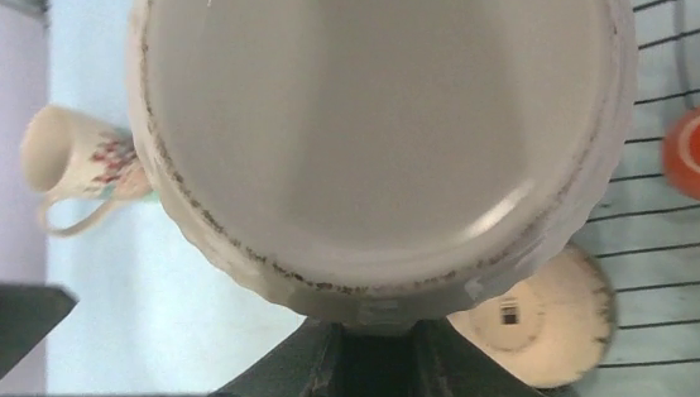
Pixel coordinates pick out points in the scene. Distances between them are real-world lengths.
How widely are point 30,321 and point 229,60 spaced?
0.806 feet

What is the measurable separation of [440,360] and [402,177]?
0.031 m

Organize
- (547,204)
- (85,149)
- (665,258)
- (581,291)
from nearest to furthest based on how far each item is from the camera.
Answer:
(547,204)
(581,291)
(665,258)
(85,149)

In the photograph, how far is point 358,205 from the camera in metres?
0.086

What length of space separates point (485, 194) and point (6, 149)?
3.072ft

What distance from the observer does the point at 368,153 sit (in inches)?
3.43

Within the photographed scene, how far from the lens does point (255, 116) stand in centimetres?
8.9

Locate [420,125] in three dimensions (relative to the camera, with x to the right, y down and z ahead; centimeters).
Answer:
(1.1, -1.1, 8.7)

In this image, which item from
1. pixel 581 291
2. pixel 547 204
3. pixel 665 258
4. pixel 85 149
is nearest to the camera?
pixel 547 204

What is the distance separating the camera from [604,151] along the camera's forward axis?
84mm

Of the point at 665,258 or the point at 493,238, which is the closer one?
the point at 493,238

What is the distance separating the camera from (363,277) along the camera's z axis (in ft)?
0.274

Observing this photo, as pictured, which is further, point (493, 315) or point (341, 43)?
point (493, 315)

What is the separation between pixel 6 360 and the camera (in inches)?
11.16

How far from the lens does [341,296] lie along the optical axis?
0.278ft

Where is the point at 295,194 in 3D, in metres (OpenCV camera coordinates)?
(-0.008, -0.001, 0.087)

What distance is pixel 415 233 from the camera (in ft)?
0.277

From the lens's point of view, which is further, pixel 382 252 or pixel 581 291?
pixel 581 291

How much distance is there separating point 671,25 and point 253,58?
1.369ft

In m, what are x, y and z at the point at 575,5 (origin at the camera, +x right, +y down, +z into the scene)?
(0.035, -0.030, 0.084)

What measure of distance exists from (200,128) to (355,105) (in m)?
0.025

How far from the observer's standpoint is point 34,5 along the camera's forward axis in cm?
90.6

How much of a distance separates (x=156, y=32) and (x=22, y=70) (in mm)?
952
